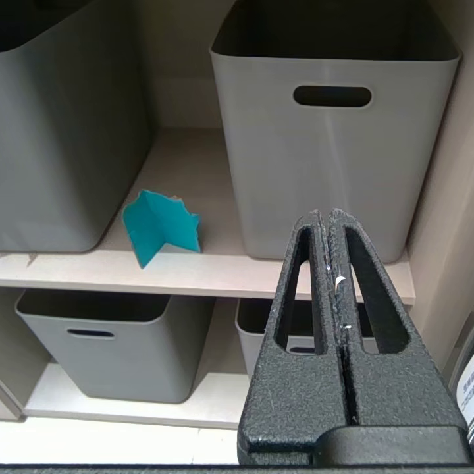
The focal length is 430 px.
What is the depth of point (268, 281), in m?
0.600
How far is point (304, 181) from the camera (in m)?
0.519
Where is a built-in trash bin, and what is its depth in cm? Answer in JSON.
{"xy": [123, 338], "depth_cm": 71.3}
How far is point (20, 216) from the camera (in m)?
0.584
